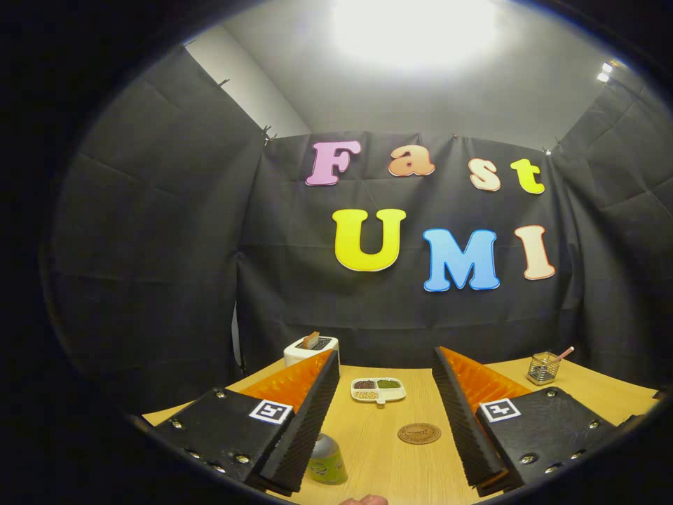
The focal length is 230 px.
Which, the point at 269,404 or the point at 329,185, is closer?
the point at 269,404

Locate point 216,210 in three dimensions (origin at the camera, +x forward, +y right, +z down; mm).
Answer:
(859, -510, -198)

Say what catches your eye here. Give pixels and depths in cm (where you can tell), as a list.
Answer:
- wire basket (544, 367)
- wooden table (381, 463)
- white toaster (310, 348): 55.0 cm
- small white dish (378, 389): 50.6 cm
- round brown coaster (418, 434)
- bottle (326, 460)

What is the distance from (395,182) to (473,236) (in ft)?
1.325

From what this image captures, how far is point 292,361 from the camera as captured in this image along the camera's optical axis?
49.4cm

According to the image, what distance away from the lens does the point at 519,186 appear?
2.476ft

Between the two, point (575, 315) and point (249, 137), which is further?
point (249, 137)

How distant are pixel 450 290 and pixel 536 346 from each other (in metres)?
0.520

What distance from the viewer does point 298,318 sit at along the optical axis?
2.833ft

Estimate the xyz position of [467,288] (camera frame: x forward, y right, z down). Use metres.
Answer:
(0.736, 0.478, 0.153)

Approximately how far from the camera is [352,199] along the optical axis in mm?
905

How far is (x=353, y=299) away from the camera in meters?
0.827

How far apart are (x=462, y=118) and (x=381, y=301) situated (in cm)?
186.6

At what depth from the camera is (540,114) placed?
39.60 inches

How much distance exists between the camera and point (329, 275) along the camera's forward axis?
2.829 feet

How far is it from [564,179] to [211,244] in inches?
66.54

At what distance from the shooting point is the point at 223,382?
2.501 feet
